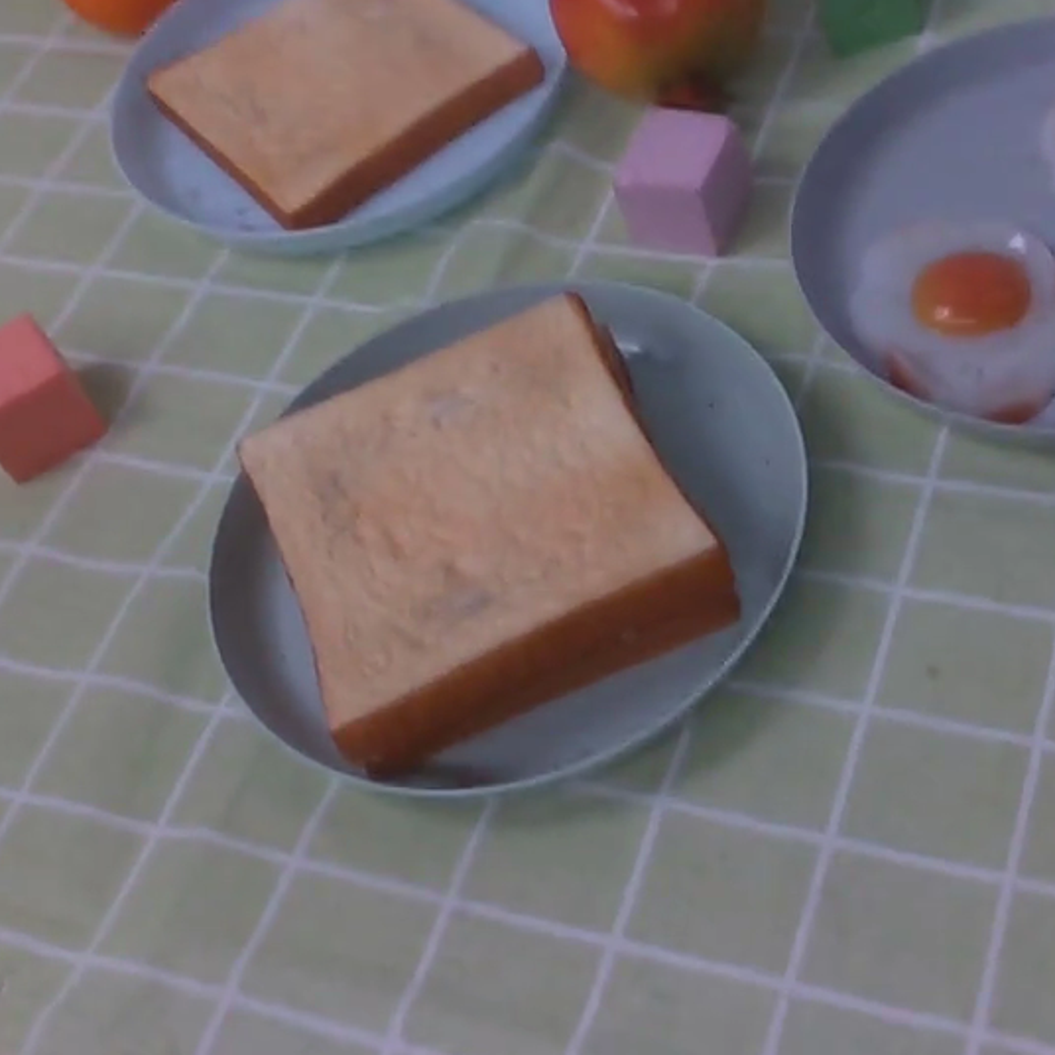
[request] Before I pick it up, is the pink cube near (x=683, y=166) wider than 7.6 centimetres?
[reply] Nope
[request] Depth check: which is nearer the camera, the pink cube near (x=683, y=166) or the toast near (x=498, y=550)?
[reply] The toast
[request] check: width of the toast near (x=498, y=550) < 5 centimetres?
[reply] Nope
